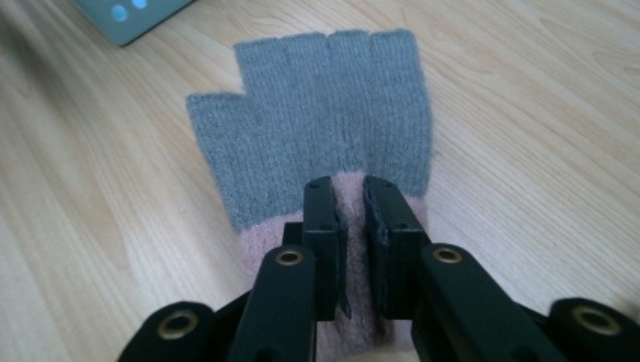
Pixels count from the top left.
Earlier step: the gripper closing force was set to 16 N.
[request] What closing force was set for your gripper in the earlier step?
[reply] 16 N
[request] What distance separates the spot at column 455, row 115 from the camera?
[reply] 19.4 cm
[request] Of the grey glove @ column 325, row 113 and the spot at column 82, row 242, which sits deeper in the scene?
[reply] the spot at column 82, row 242
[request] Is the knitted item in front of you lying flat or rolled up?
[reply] Lying flat
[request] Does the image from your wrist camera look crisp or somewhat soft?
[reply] Somewhat soft
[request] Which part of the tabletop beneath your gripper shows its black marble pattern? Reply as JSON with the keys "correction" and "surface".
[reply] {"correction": "The tabletop is not black marble", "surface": "light wood grain"}
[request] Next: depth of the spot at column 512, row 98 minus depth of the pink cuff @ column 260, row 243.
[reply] 7.8 cm
